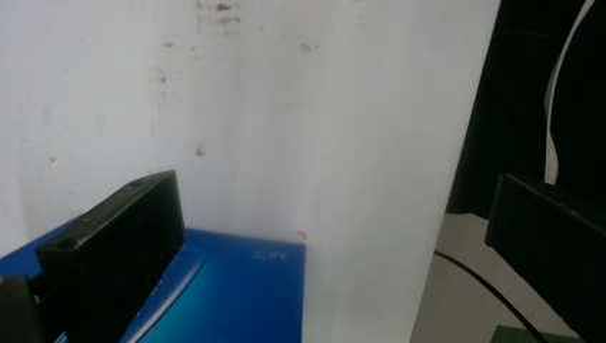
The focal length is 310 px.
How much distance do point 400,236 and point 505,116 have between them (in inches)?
7.89

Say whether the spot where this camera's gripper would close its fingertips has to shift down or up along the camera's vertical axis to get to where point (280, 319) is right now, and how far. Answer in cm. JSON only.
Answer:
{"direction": "down", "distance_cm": 10.3}

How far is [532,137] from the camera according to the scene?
1.224 ft

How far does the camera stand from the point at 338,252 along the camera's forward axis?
339 millimetres

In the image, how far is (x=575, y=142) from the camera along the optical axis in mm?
336

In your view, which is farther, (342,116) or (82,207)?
(82,207)

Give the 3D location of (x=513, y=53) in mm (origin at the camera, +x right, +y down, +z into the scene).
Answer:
(240, -135, 350)

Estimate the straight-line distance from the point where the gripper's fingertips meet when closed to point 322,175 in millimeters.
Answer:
201

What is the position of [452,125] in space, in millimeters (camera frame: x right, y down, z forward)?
(143, -45, 297)

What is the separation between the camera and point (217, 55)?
28.3cm

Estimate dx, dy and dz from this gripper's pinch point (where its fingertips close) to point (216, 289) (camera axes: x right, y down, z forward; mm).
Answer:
(-80, 88, 138)

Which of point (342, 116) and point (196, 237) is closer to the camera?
point (342, 116)

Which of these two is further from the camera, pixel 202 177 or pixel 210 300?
pixel 202 177

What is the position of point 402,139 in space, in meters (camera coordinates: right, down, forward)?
(0.096, -0.032, 0.302)

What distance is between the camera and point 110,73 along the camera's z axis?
291 millimetres

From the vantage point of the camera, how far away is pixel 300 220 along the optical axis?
329mm

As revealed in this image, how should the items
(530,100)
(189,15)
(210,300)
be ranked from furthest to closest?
(530,100) → (189,15) → (210,300)

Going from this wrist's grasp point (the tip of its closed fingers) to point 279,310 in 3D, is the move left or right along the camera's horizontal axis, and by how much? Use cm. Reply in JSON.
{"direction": "left", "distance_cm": 2.8}

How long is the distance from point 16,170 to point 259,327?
0.309 meters

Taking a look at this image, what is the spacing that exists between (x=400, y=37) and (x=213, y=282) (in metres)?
0.267

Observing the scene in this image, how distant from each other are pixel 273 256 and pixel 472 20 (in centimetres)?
28.2

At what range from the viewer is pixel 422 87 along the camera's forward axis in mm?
287

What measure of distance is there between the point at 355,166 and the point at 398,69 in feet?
0.325

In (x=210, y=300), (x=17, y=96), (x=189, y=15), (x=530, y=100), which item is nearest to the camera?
(x=210, y=300)

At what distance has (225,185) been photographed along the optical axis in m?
0.320

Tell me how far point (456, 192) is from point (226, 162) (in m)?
0.299

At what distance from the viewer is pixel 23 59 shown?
0.947 ft
